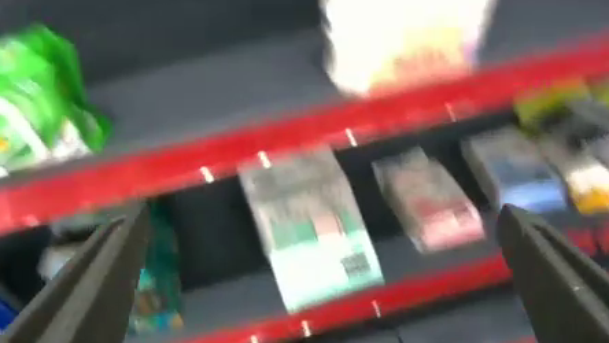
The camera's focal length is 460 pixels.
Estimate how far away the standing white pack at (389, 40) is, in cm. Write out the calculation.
Actual span ≈ 14.5 cm
Edges: (325, 40), (482, 40)
Apparent span = 482 - 325 = 157 px
Distance = focal length × actual span / apparent span = 460 × 14.5 / 157 = 42.5 cm
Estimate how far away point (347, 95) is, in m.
0.45
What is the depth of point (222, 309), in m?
0.76
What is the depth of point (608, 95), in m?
0.91
